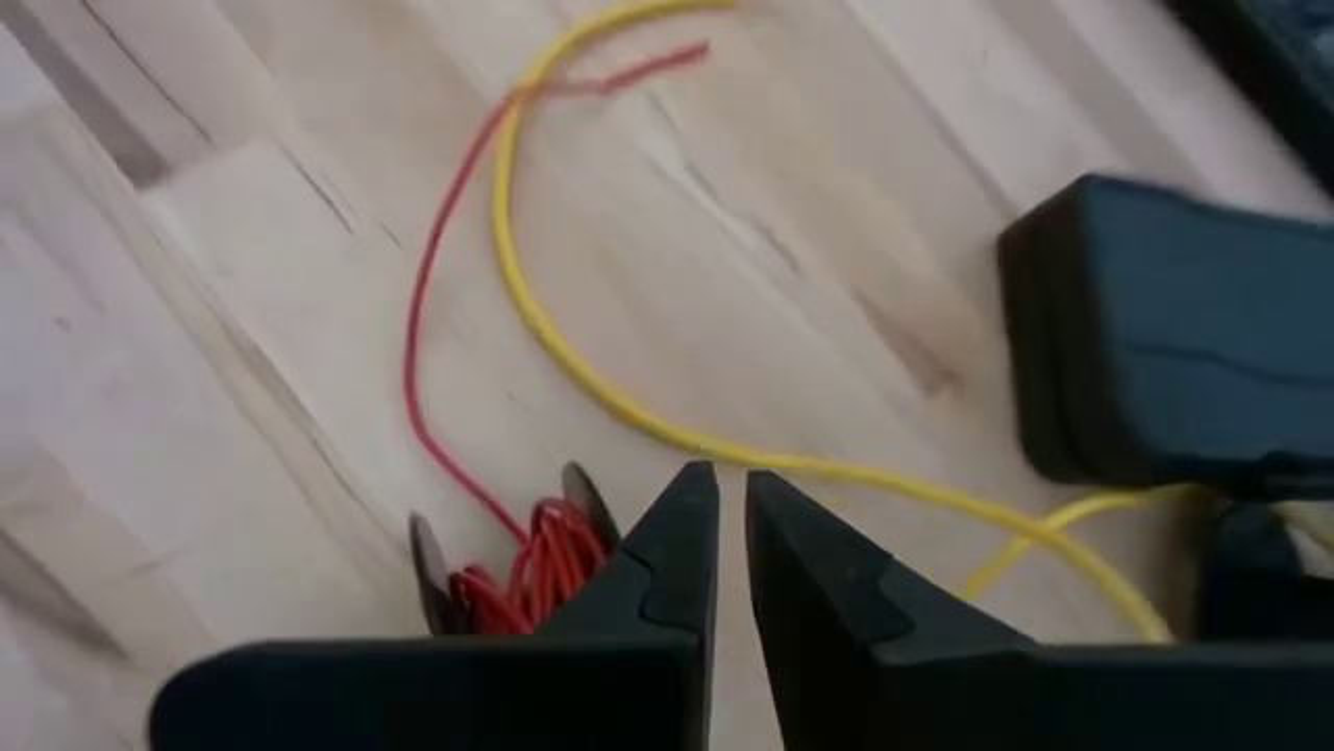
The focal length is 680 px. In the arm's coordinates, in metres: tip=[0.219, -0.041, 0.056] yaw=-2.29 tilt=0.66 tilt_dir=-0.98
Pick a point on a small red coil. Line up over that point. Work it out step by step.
Small red coil: at (530, 574)
Spot straight below the gripper: (657, 521)
Offset right in the picture ≈ -0.032 m
Offset up in the picture ≈ -0.013 m
Picture right, in the arm's axes = (cos(yaw), sin(yaw)) = (cos(-2.29), sin(-2.29)) = (-0.659, -0.752)
Picture up, in the arm's axes = (-sin(yaw), cos(yaw)) = (0.752, -0.659)
Move = offset right × picture right + offset up × picture up = -0.032 × (-0.659, -0.752) + (-0.013) × (0.752, -0.659) = (0.011, 0.033) m
New position = tip + move = (0.219, -0.041) + (0.011, 0.033) = (0.230, -0.008) m
Distance to move = √(0.011² + 0.033²) = 0.035 m
Lined up before the move (within 0.02 m)? 0.035 ≥ 0.02, so no
